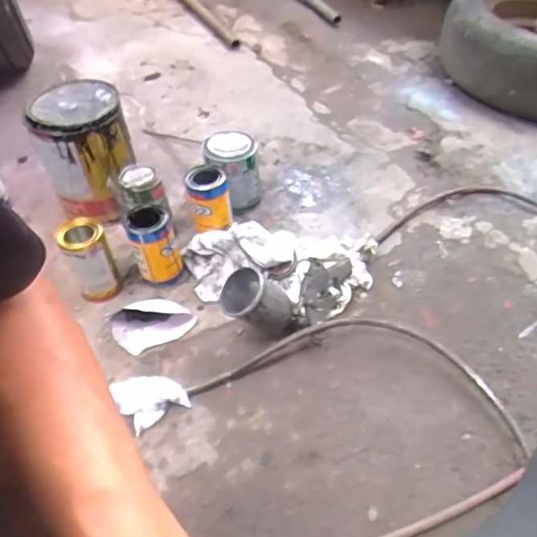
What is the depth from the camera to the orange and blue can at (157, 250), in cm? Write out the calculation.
Edge pixels: (143, 206), (164, 285)
Physical size parallel to the image plane: about 14.0 cm
Apparent size = sqrt((164 - 143)^2 + (285 - 206)^2) = 82 px
Focal length: about 530 px
Depth = focal length * physical size / apparent size = 530 * 14.0 / 82 = 90.5 cm
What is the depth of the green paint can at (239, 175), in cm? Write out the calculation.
Edge pixels: (216, 132), (258, 204)
Physical size parallel to the image plane: about 16.5 cm
Apparent size = sqrt((258 - 216)^2 + (204 - 132)^2) = 83 px
Depth = focal length * physical size / apparent size = 530 * 16.5 / 83 = 105.4 cm
